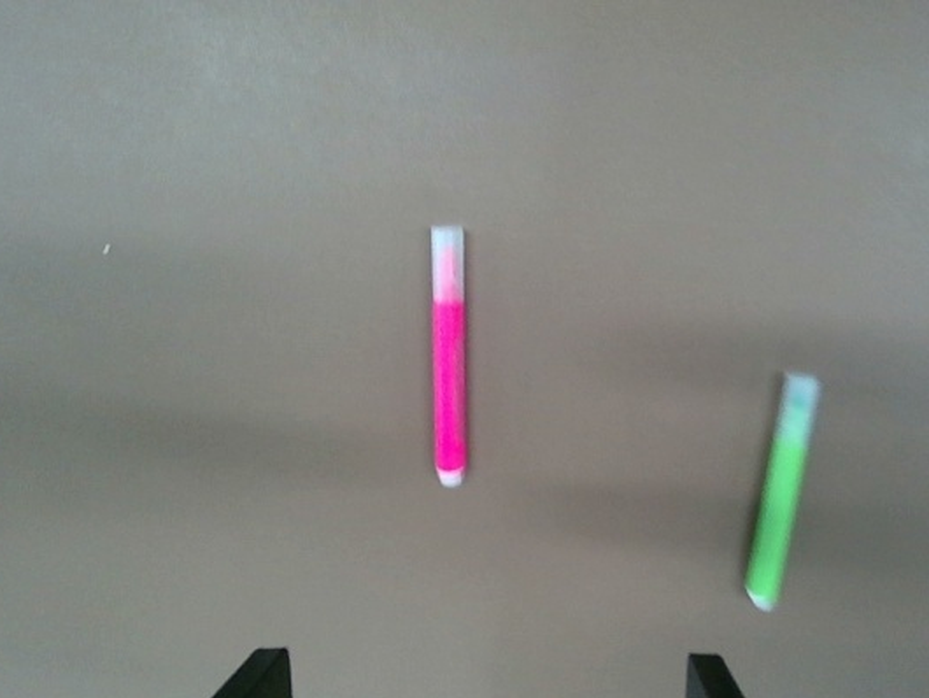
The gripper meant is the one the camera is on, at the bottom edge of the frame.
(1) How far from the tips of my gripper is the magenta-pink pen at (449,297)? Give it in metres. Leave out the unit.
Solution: 0.218
